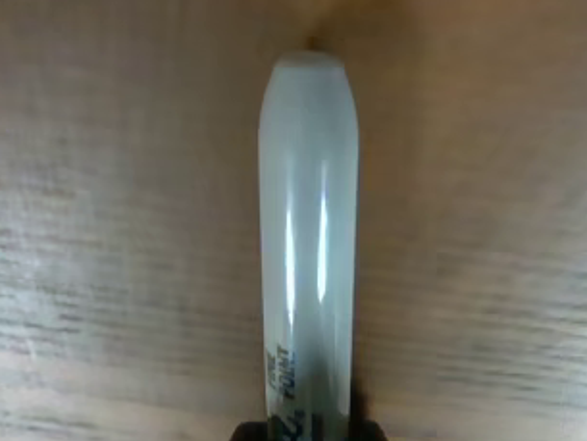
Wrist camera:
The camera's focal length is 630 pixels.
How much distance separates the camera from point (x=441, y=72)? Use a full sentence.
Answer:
The camera's distance to point (x=441, y=72) comes out to 2.7 in.
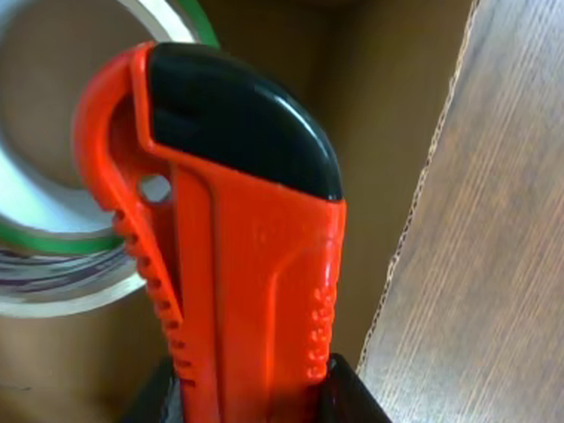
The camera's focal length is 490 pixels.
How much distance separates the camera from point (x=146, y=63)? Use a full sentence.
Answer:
The camera's distance to point (x=146, y=63) comes out to 2.5 in.
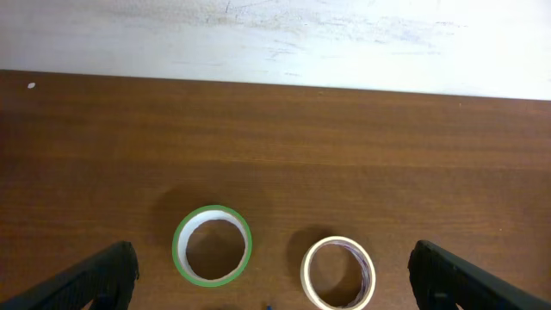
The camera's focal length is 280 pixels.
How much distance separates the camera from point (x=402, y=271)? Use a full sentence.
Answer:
The camera's distance to point (x=402, y=271) comes out to 14.8 in.
